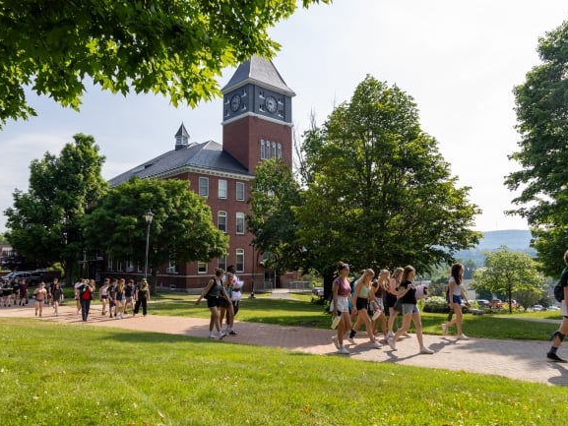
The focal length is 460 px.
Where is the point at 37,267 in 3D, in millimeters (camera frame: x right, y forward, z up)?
(-28529, 52448, -6277)

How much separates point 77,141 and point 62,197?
19.8 feet

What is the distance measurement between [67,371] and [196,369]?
1772 mm

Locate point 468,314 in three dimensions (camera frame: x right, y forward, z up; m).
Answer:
(8.32, 20.78, -4.59)

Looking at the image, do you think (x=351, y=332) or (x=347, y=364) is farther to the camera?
(x=351, y=332)

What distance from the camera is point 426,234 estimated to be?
63.6 ft

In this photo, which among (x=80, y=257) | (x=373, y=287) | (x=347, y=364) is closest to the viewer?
(x=347, y=364)

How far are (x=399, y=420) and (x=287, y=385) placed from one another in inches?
65.8

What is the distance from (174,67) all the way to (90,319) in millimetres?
15155

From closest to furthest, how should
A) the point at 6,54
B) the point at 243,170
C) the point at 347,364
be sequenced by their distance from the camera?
the point at 6,54
the point at 347,364
the point at 243,170

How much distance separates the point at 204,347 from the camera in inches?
371

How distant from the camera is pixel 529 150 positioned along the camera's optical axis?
21880 mm

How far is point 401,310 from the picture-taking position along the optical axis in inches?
417

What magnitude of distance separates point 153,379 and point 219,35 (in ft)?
15.0

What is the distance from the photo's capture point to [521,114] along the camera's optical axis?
2233 centimetres

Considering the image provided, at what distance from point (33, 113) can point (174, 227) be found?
2905cm

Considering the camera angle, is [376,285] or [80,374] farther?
[376,285]

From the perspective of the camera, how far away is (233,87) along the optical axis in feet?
178

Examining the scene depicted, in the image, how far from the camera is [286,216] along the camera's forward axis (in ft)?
111

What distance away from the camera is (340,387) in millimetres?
5786

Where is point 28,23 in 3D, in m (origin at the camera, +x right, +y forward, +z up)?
(-2.64, 4.66, 1.96)

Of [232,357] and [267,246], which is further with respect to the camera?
[267,246]

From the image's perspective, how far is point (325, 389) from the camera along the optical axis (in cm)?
567
